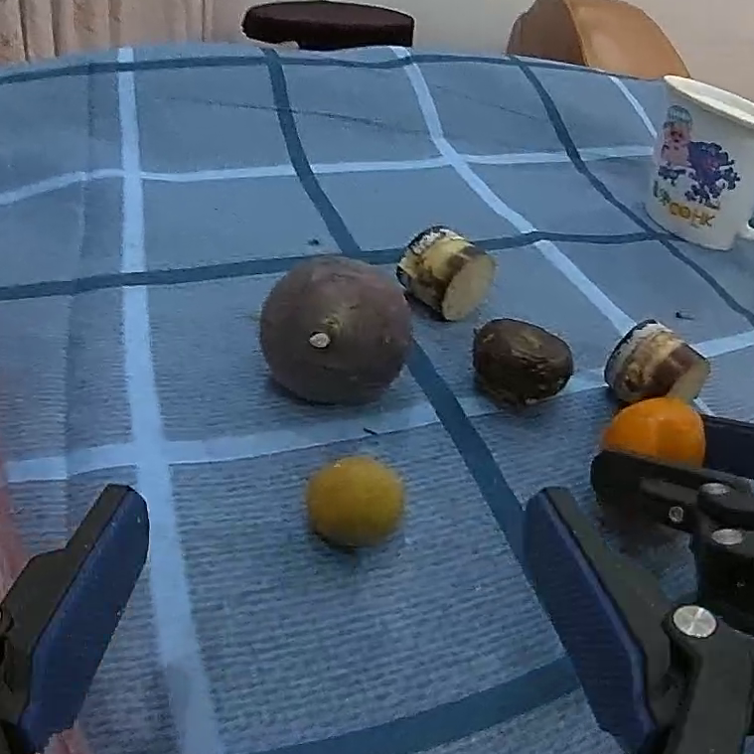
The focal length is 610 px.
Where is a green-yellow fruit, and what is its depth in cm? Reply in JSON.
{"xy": [351, 498], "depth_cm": 16.0}
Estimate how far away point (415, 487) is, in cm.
18.7
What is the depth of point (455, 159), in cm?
39.4
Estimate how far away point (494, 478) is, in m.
0.191
